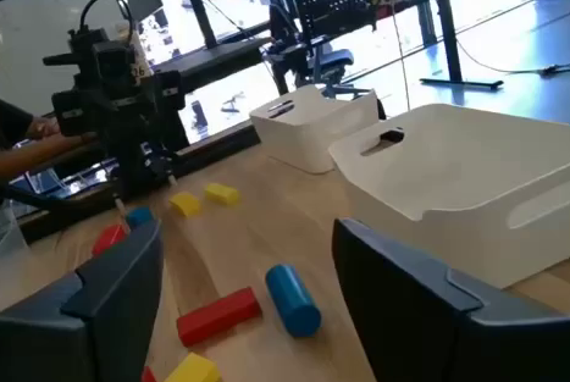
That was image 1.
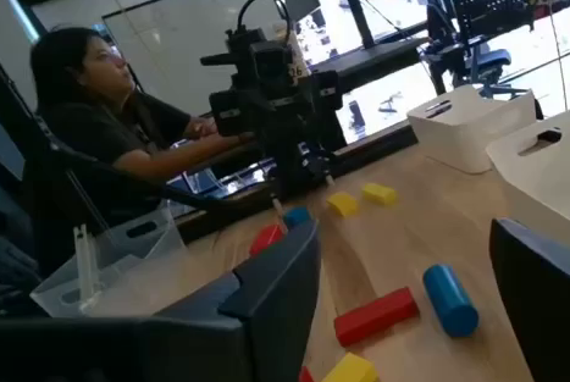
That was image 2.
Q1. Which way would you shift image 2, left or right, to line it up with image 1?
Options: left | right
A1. left

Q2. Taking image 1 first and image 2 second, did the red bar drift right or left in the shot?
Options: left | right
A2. right

